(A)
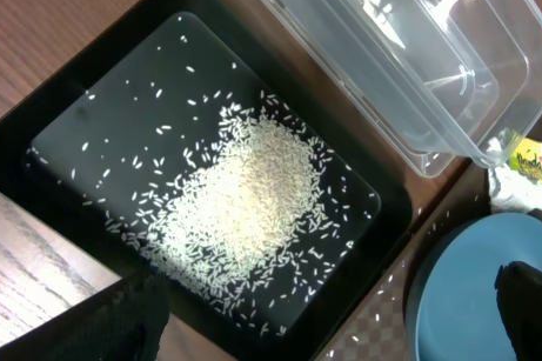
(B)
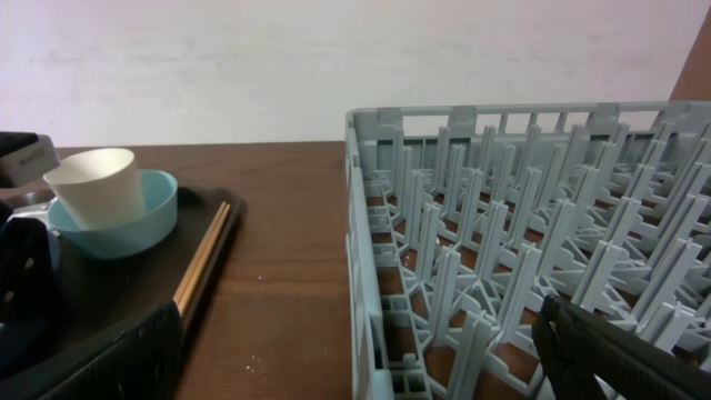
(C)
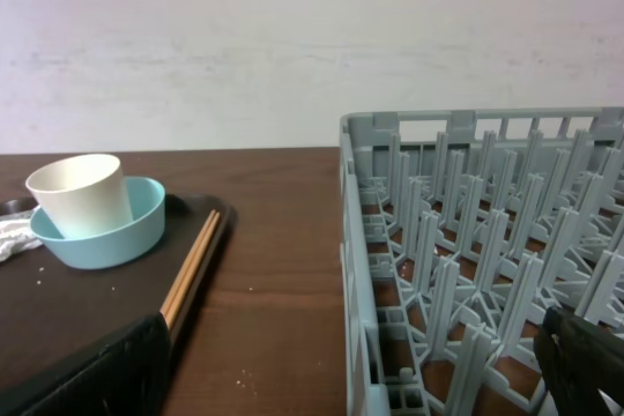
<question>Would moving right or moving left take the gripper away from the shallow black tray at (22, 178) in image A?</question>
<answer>Right.</answer>
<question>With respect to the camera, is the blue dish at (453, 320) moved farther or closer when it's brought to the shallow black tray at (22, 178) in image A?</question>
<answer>Closer.</answer>
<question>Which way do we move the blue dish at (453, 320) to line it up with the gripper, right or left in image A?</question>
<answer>Left.</answer>
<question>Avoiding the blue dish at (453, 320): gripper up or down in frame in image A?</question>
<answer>Up.</answer>
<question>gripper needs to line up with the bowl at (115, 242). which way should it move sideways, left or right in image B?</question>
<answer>Left.</answer>
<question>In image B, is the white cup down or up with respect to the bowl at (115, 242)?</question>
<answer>Up.</answer>
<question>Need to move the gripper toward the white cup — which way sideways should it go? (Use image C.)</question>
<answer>Left.</answer>
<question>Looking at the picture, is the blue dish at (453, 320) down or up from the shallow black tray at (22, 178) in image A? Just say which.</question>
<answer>Down.</answer>
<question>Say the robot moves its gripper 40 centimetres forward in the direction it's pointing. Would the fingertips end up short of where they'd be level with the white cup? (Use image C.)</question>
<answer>Nope.</answer>
